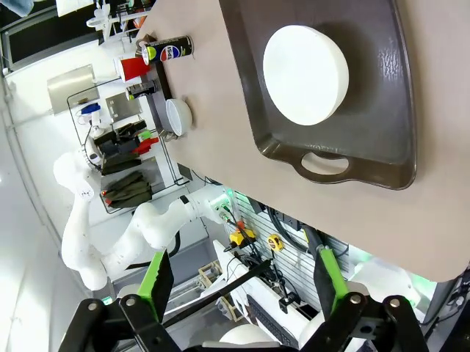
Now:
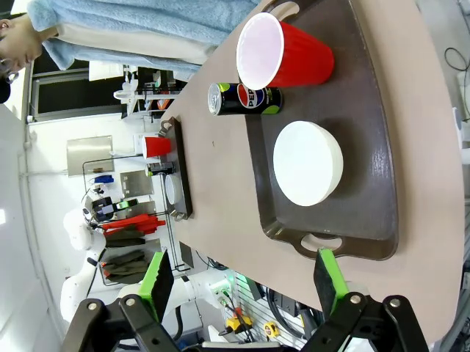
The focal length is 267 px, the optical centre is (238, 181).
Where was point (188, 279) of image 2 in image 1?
[187, 200]
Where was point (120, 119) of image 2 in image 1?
[98, 46]
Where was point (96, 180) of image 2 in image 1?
[83, 111]
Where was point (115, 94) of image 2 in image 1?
[88, 22]
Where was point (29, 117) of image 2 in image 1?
[5, 70]
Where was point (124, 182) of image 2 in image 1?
[111, 107]
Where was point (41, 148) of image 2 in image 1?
[22, 96]
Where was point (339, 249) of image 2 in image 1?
[346, 172]
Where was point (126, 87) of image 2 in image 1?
[99, 13]
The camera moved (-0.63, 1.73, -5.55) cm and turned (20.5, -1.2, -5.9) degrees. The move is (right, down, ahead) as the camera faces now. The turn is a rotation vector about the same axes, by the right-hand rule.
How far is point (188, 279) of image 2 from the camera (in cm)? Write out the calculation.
Same point in image 1: (187, 200)
Lens distortion: too large to triangulate
Estimated depth ≈ 105.8 cm
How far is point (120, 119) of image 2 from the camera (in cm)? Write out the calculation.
Same point in image 1: (98, 46)
Lens distortion: too large to triangulate
Estimated depth ≈ 416.5 cm
